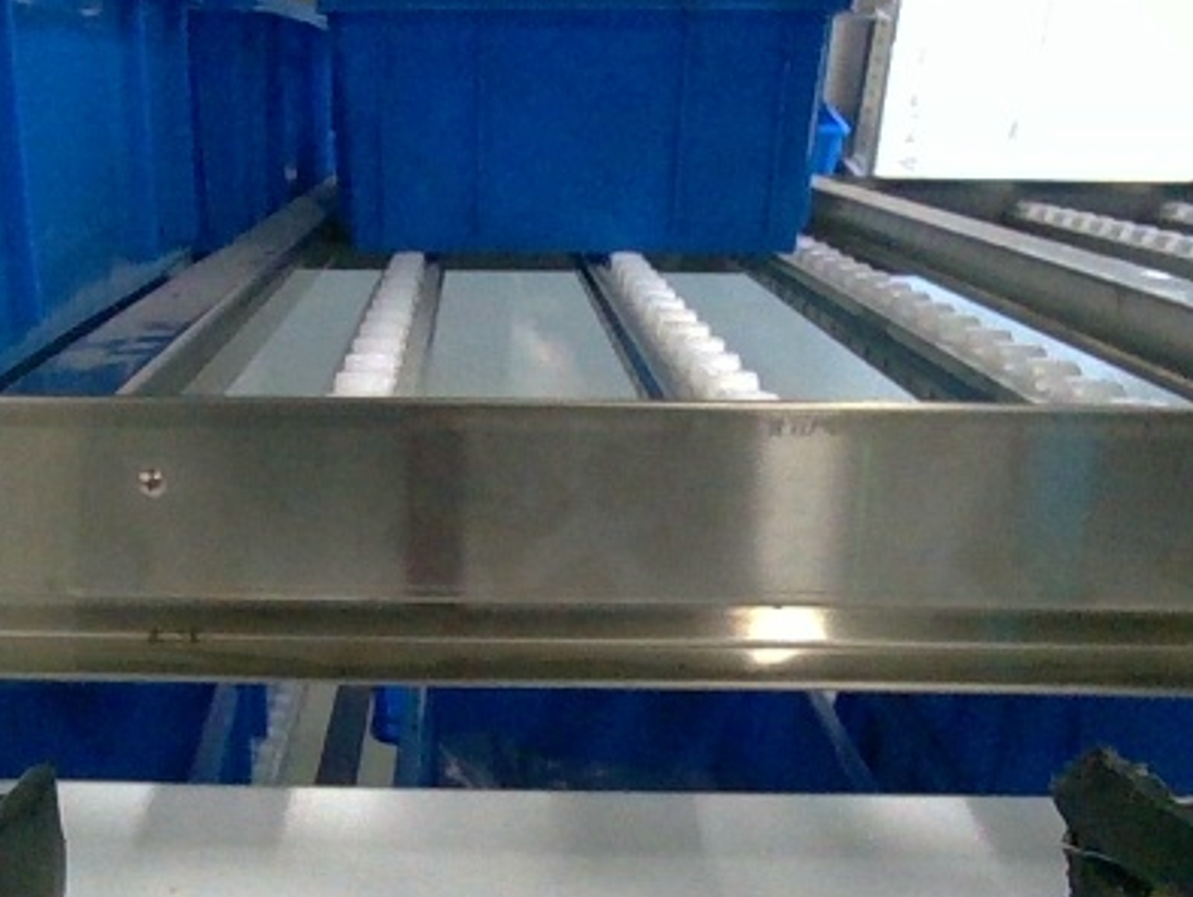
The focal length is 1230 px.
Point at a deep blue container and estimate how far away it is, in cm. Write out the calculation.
Location: (467, 150)
Edges: (337, 119), (812, 119)
Span in the image = 812 - 337 = 475 px
Actual span ≈ 32.1 cm
Distance = focal length × actual span / span in the image = 1230 × 32.1 / 475 = 83.1 cm
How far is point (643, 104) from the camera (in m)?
0.82
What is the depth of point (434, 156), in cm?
83.7
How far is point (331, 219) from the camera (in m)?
0.89
